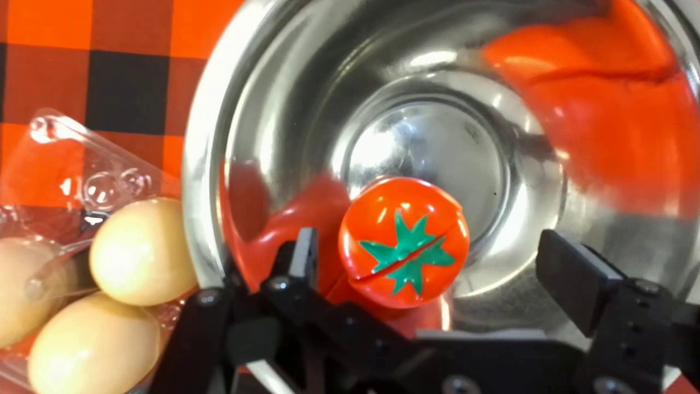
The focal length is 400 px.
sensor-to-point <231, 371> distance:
4.1 inches
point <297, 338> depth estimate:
4.0 inches
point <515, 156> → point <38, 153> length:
9.5 inches
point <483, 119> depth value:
7.9 inches
